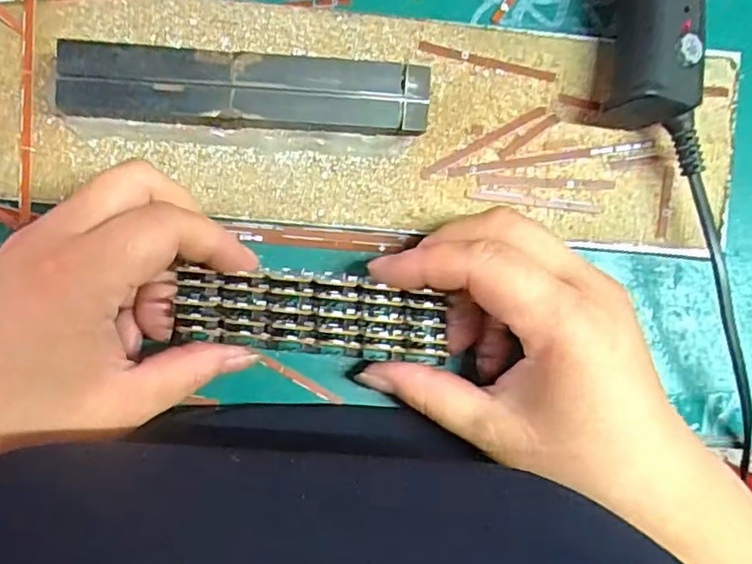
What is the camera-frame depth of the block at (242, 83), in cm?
24.2
